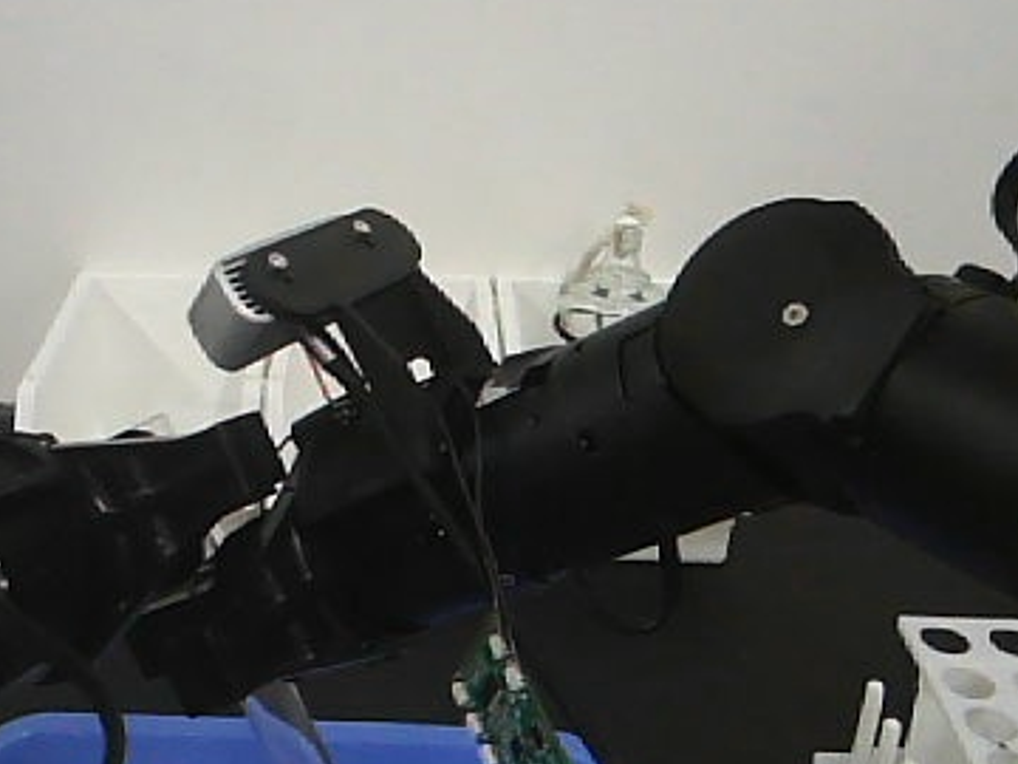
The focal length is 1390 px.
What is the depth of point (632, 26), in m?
0.973
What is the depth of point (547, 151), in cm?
100.9
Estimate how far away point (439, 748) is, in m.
0.716
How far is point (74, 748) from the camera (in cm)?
72.2
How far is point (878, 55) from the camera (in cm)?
98.8
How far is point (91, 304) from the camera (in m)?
1.041
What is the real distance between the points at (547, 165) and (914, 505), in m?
0.748
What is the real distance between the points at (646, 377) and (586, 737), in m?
0.084
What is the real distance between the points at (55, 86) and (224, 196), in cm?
14.4
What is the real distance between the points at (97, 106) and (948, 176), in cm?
62.3
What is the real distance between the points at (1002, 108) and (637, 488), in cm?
79.5
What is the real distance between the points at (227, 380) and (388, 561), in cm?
71.7
